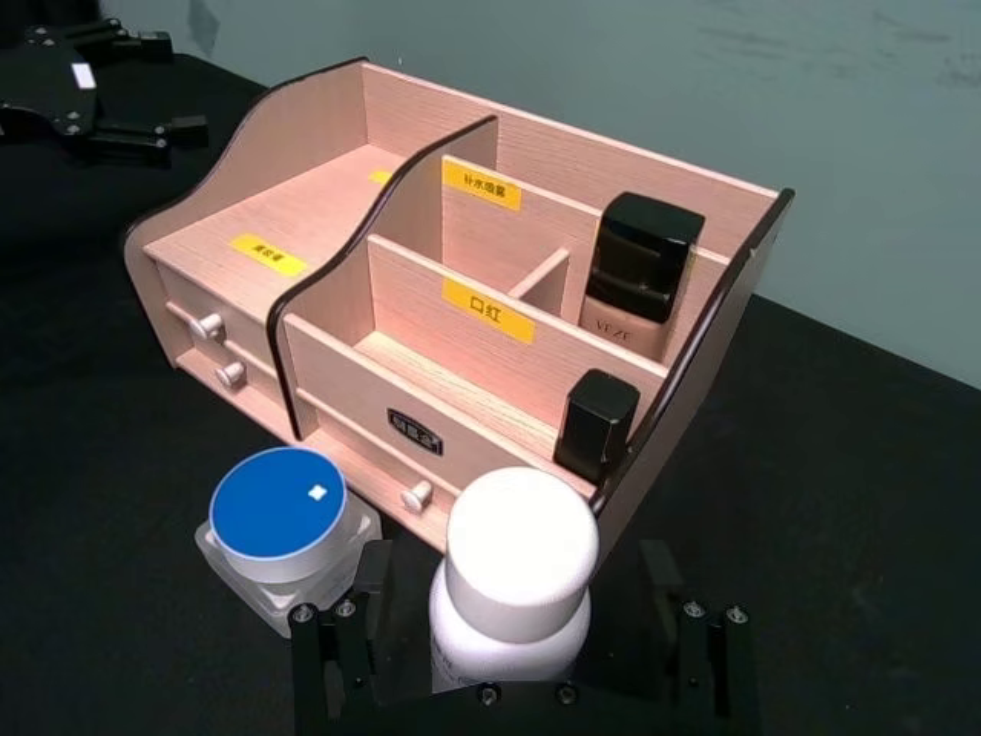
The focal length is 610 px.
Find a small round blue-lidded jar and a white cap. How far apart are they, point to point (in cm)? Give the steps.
Small round blue-lidded jar: at (278, 509), depth: about 23.9 cm
White cap: at (523, 535), depth: about 13.7 cm
Difference in the image plane: about 9.3 cm
Depth difference = 23.9 - 13.7 = 10.2 cm
Straight-line distance = sqrt(difference in the image plane^2 + depth difference^2) = sqrt(9.3^2 + 10.2^2) = 13.8 cm
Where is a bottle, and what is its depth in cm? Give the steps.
Location: (646, 236)
Edges: (593, 259), (678, 286)
Apparent size = sqrt((678 - 593)^2 + (286 - 259)^2) = 89 px
Real size: about 3.6 cm
Distance from the camera = focal length * real size / apparent size = 610 * 3.6 / 89 = 24.7 cm
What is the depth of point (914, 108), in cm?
34.7
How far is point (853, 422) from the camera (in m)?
0.362
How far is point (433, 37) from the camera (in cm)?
53.1
